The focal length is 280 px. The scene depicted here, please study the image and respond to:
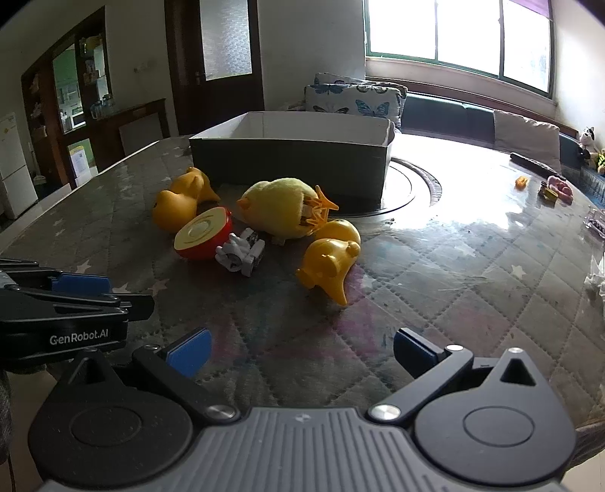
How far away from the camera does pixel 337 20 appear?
54.46 inches

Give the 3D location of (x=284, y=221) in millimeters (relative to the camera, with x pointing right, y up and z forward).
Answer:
(-16, 32, 235)

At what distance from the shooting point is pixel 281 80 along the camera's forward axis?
67.30 inches

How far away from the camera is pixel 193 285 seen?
215mm

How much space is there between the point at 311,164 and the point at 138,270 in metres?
0.22

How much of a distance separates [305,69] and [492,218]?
1863mm

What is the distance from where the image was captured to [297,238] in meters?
0.25

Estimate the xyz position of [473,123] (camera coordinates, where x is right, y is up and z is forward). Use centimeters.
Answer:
(111.1, 88.7, 143.0)

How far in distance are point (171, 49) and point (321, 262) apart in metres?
2.59

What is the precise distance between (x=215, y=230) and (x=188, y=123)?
7.866 ft

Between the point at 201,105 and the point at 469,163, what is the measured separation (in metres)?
2.38

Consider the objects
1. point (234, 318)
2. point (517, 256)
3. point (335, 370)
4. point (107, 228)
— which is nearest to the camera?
point (335, 370)

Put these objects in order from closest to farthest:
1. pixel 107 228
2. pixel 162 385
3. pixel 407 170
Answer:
pixel 162 385
pixel 107 228
pixel 407 170

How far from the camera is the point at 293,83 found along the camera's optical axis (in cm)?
170.5

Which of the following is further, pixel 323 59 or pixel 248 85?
pixel 248 85

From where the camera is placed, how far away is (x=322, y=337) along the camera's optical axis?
0.17 m

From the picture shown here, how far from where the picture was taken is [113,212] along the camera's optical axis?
335 mm

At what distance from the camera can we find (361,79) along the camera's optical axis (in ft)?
5.28

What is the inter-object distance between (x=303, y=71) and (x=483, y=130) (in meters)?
1.29

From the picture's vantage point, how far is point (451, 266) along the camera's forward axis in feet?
0.73

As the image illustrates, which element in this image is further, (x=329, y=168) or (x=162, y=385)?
(x=329, y=168)

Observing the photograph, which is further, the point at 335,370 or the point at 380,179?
the point at 380,179

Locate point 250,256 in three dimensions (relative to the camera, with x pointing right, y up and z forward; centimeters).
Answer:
(-4.0, 0.2, 21.4)
